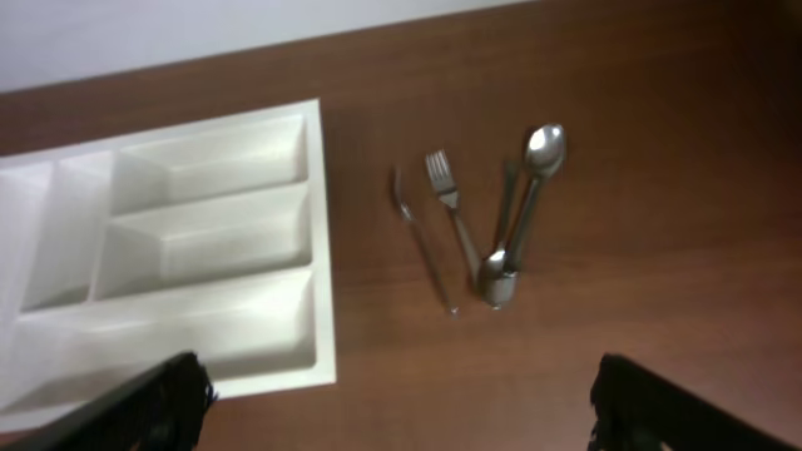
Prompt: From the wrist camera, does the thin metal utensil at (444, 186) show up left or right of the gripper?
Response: Right

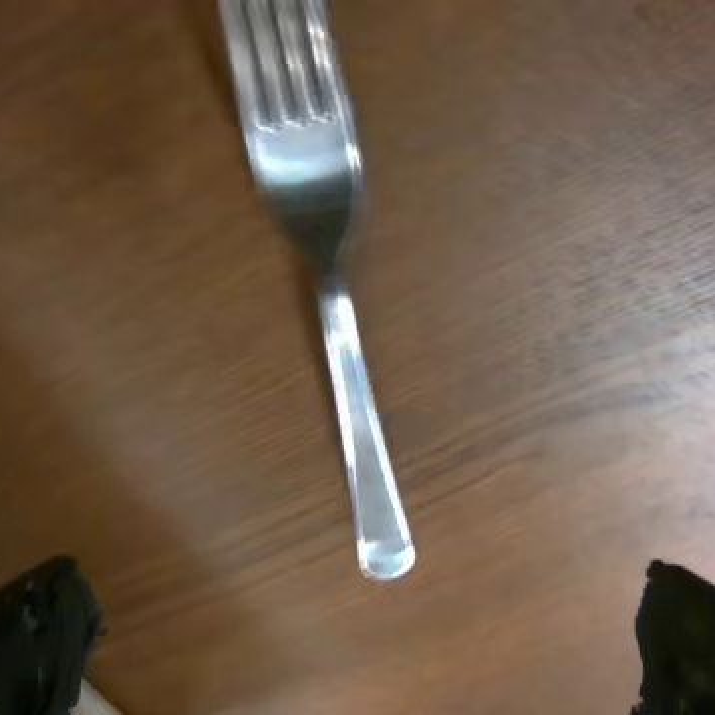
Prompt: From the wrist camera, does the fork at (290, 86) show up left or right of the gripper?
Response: Left

